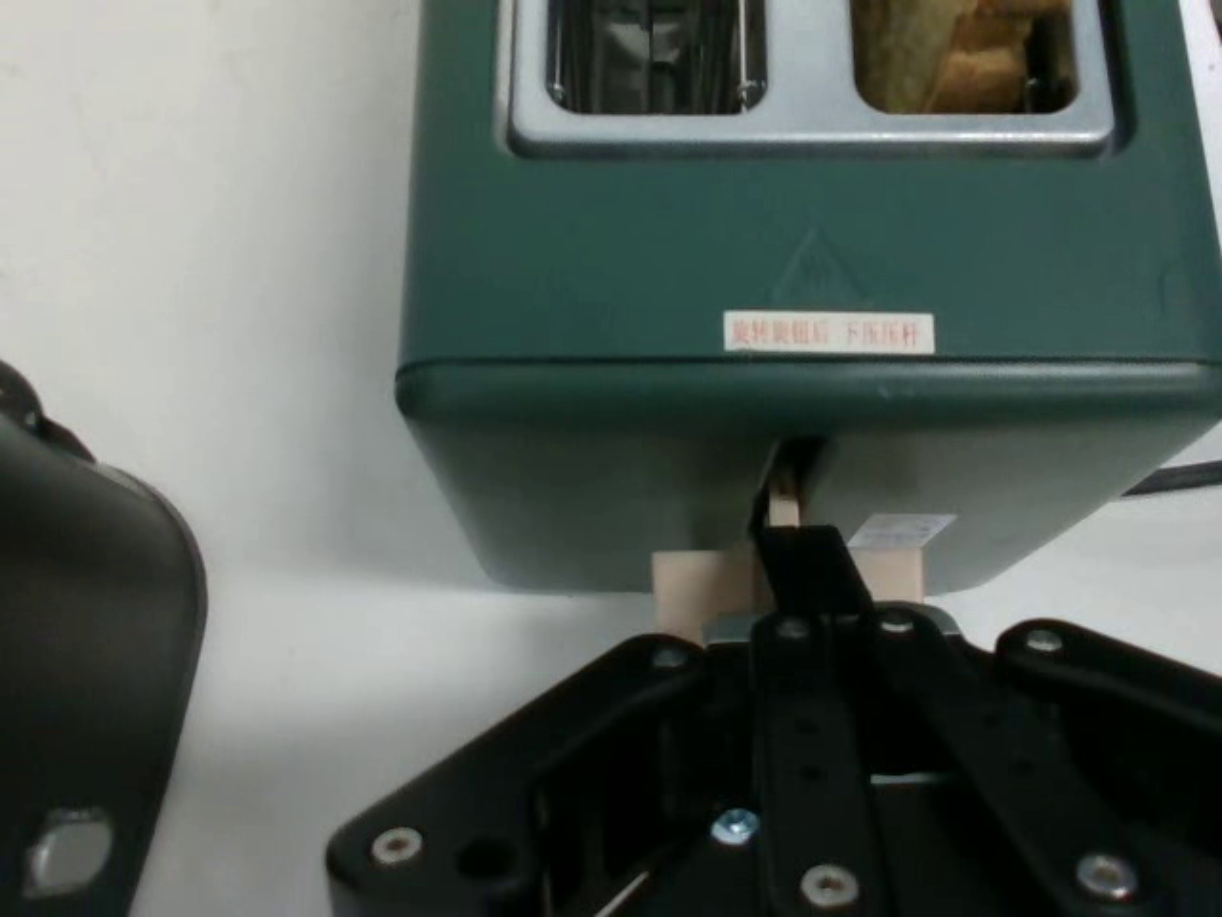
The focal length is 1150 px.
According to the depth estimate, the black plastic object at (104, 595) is 260 mm from the camera.
